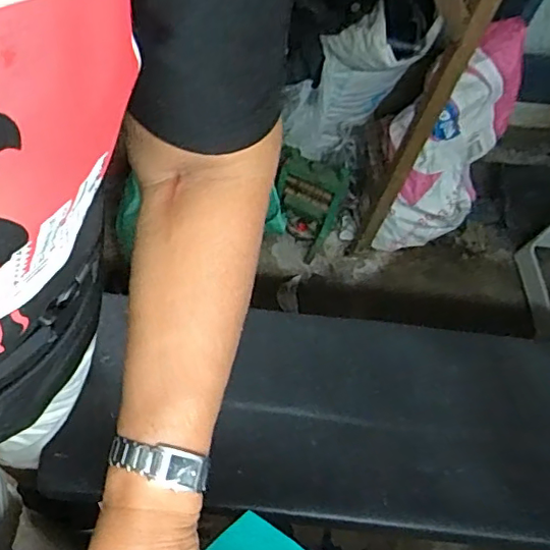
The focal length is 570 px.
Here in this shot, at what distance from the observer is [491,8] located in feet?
4.127

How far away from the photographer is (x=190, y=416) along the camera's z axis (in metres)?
0.308

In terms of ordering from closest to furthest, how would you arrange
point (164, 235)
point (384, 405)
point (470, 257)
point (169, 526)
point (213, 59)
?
point (213, 59) < point (169, 526) < point (164, 235) < point (384, 405) < point (470, 257)

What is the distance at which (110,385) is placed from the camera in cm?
65.1

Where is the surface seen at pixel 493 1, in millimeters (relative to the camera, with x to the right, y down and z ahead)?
(379, -482, 1251)

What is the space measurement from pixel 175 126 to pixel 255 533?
273 millimetres

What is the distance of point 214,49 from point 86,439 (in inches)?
19.32

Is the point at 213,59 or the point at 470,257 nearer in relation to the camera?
the point at 213,59

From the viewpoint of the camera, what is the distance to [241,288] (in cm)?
33.1

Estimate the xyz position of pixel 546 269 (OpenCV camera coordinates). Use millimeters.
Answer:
(655, 8, 1599)

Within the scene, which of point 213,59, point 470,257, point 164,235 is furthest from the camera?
point 470,257

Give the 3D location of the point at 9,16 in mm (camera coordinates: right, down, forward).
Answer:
(-75, -71, 163)

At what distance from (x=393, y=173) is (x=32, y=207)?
4.359ft

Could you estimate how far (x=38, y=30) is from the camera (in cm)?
16.8

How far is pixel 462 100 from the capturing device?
154.9cm

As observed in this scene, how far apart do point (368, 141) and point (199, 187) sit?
4.620 feet

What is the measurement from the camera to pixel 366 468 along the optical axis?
2.168ft

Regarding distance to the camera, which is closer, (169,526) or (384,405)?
(169,526)

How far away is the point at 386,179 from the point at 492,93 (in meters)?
0.308

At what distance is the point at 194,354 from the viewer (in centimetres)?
31.4

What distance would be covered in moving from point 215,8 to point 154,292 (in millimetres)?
142

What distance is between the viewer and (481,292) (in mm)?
1620
